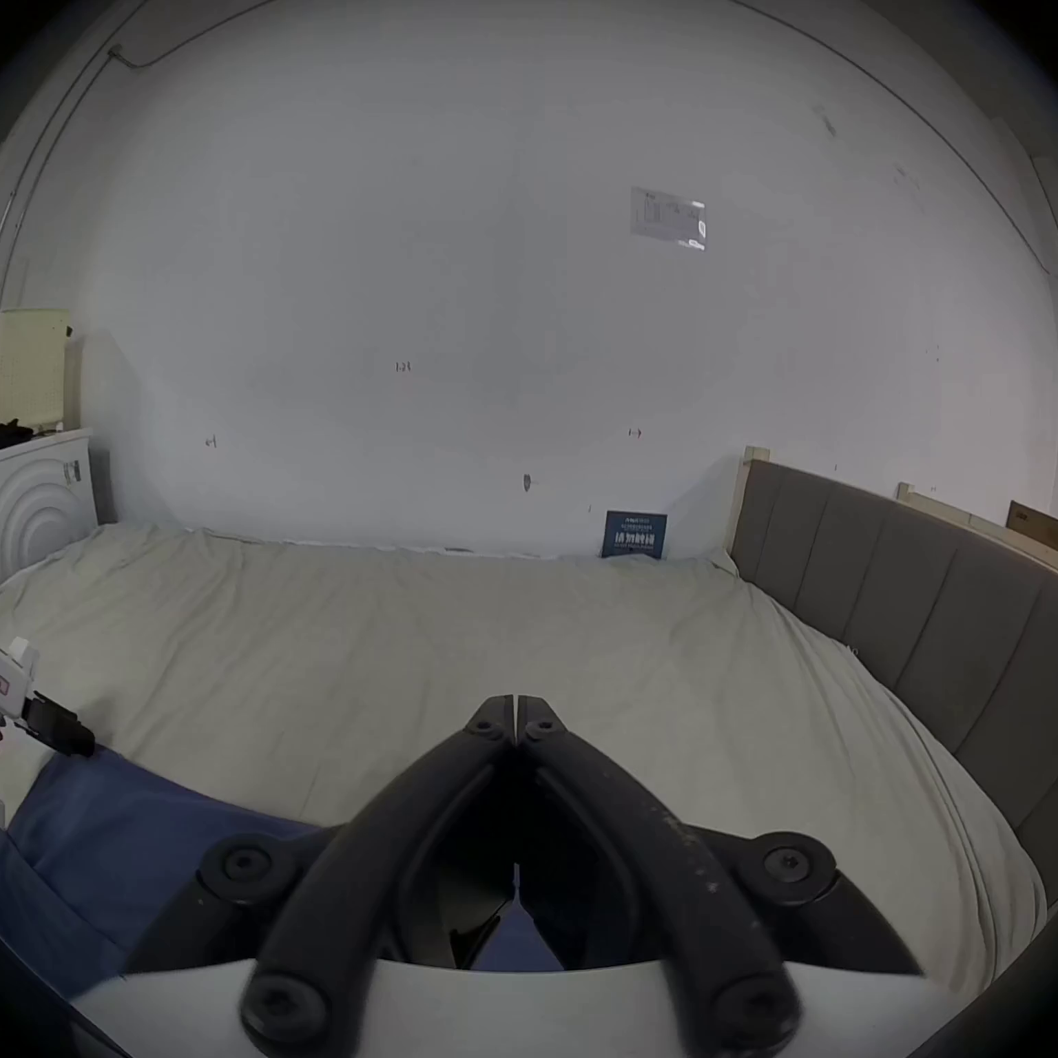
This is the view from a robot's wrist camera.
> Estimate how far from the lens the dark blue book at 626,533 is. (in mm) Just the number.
1062
